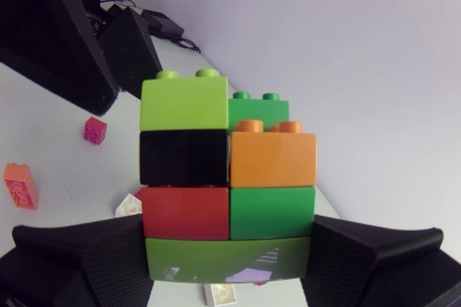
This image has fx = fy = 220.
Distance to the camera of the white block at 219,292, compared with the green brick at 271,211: farther.
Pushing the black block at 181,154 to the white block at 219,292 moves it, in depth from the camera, farther
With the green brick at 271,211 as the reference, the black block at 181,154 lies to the left in the picture.
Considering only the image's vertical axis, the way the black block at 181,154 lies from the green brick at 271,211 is up.
